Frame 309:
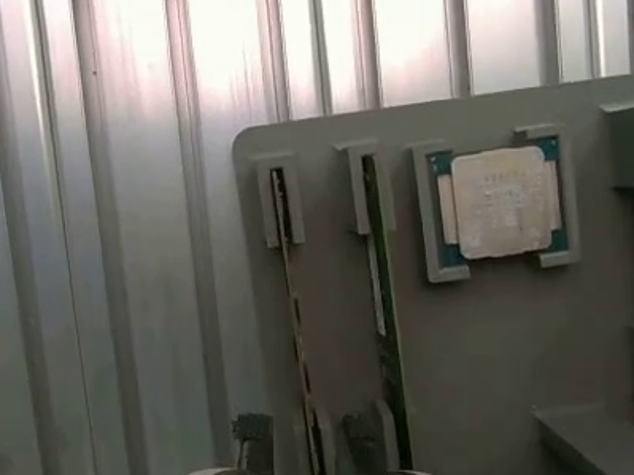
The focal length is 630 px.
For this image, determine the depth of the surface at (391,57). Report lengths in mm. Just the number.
271
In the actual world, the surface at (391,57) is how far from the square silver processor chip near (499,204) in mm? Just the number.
77
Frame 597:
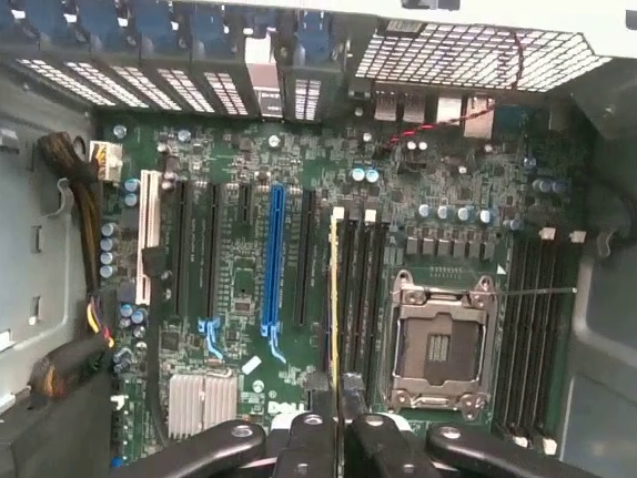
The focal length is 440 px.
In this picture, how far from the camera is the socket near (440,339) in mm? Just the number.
335
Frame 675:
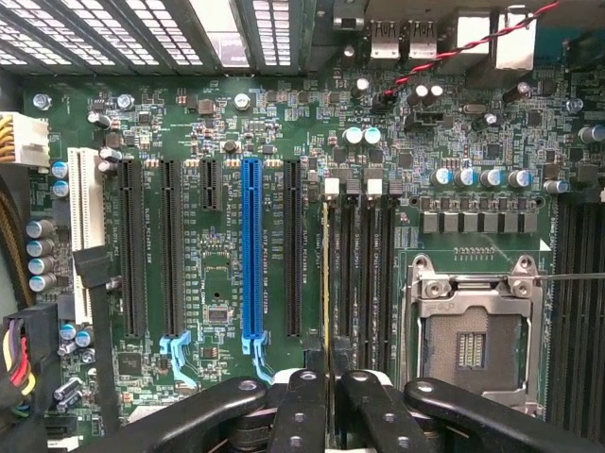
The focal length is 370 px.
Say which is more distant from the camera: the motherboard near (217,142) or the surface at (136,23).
motherboard near (217,142)
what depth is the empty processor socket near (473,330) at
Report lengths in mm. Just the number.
194
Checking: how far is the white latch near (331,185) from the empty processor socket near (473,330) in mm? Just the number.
108
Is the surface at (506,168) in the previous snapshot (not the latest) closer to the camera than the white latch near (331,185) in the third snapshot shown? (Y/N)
N.
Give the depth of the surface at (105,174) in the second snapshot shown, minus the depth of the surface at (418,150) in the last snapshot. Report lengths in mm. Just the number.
109
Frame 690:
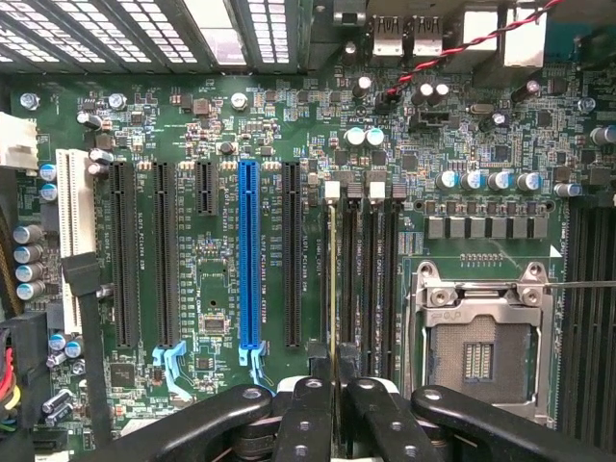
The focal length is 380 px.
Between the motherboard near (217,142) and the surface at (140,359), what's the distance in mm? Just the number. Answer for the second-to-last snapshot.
121
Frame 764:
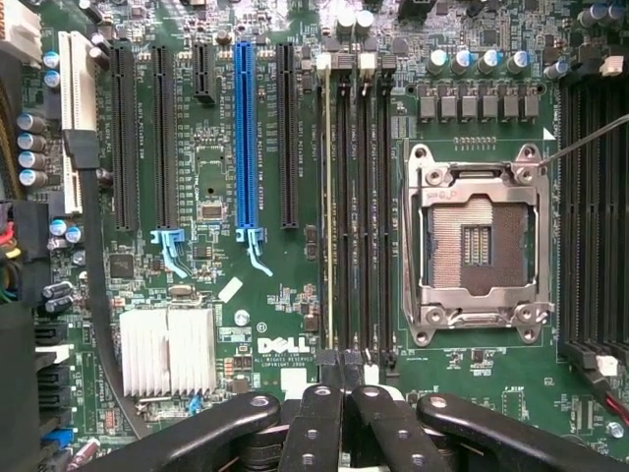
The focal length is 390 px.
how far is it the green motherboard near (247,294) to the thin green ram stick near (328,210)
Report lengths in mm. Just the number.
59
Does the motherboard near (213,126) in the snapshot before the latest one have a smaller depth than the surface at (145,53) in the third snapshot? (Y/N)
N.
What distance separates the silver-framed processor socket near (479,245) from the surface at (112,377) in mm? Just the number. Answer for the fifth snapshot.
197
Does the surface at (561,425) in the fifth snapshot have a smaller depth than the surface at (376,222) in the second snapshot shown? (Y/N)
Y.
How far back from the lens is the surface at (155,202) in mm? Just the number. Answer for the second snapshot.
316
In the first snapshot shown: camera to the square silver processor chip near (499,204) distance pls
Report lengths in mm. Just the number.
258
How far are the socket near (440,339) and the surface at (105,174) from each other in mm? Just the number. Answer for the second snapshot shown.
272
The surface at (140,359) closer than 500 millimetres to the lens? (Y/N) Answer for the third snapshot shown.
Y.
